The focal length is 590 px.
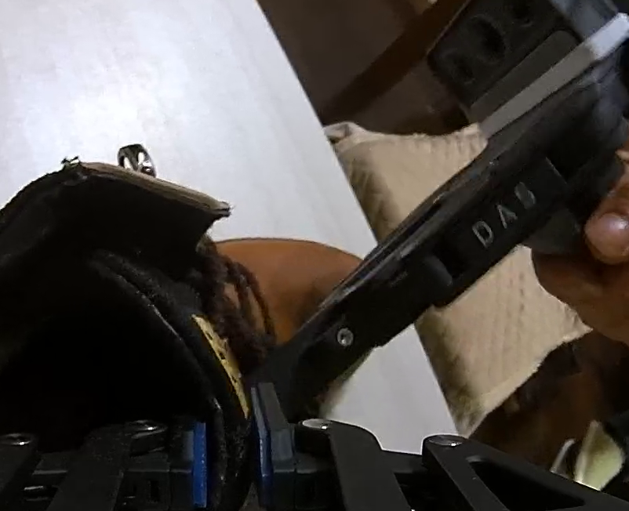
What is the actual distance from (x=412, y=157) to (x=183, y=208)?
77.9cm

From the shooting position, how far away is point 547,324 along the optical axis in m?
0.932

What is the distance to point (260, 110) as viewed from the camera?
0.392 meters

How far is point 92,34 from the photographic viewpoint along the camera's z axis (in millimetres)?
338

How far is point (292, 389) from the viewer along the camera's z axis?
19.5 centimetres

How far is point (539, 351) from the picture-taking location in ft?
2.929

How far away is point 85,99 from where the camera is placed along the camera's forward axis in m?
0.320

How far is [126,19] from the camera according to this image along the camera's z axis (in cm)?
35.6

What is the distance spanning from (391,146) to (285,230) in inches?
20.90

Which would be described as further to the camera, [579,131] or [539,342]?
[539,342]

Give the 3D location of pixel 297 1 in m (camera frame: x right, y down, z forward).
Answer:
(-0.031, -0.730, 1.580)

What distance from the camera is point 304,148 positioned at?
1.315 feet

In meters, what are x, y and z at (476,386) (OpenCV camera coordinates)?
(0.230, 0.182, 0.788)

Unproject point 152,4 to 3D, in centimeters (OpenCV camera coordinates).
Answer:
(-10.9, -17.7, 37.3)

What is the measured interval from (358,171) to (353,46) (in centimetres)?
95.3

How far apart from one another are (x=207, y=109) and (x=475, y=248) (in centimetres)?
23.2

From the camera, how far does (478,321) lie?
82.9 centimetres

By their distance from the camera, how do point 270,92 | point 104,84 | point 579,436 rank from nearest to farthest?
point 104,84, point 270,92, point 579,436

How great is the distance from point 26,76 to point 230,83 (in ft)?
0.456

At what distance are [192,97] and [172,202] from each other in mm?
253

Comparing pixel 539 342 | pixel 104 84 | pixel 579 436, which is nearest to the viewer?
pixel 104 84
